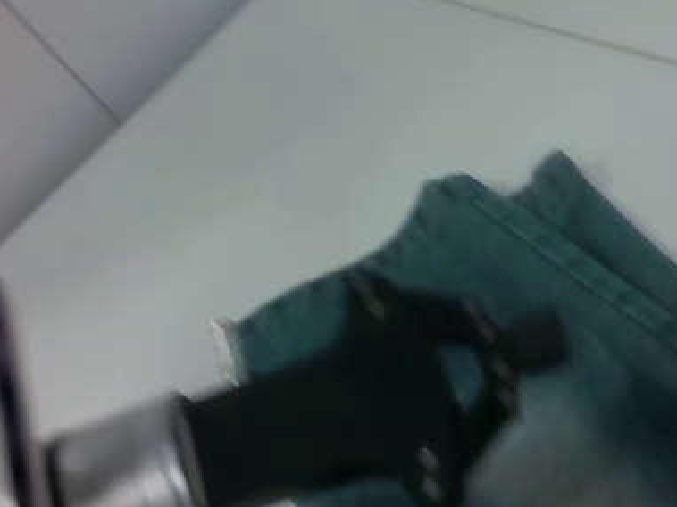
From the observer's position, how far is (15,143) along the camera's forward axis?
33.47 inches

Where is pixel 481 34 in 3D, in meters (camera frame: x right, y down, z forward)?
(0.092, -0.141, 0.691)

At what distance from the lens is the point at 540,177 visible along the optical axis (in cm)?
57.0

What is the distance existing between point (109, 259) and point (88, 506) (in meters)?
0.420

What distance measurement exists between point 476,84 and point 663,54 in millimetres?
120

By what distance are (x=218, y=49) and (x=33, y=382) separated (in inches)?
12.05

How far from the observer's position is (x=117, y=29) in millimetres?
860

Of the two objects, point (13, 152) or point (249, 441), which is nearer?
point (249, 441)

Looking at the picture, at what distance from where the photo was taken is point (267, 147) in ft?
2.430

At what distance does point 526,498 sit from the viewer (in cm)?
45.8

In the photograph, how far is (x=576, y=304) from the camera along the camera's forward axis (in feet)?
1.650

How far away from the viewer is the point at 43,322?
29.58 inches

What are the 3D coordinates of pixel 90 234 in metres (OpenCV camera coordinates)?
(-0.178, -0.014, 0.790)

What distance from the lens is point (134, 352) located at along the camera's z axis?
677 millimetres

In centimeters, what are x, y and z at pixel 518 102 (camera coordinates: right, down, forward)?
(10.6, -8.9, 63.0)

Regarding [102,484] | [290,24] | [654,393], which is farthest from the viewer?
[290,24]

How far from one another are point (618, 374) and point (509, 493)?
7.0 centimetres

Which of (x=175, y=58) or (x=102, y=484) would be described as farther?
(x=175, y=58)

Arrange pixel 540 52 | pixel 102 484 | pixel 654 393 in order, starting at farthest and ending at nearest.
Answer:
1. pixel 540 52
2. pixel 654 393
3. pixel 102 484

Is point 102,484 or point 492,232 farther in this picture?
point 492,232

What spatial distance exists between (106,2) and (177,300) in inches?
11.29

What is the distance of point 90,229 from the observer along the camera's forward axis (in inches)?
31.23

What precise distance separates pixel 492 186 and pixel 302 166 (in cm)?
15.5
